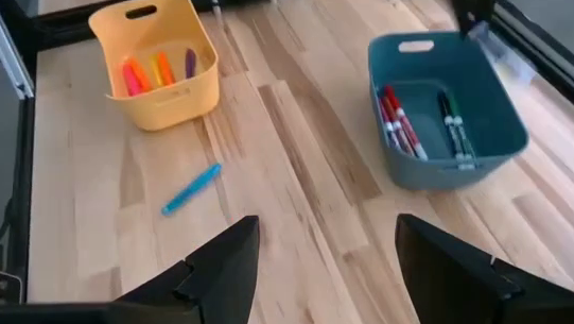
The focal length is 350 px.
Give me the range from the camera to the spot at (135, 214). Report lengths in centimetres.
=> 41.3 cm
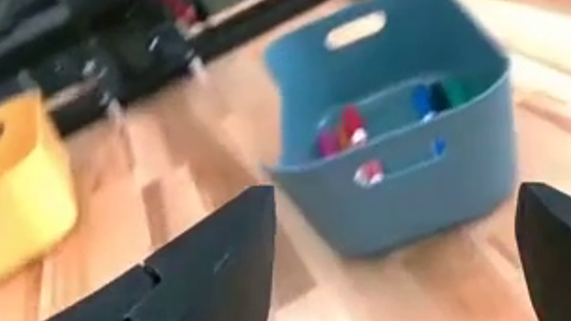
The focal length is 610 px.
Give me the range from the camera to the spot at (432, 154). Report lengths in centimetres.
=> 30.2 cm
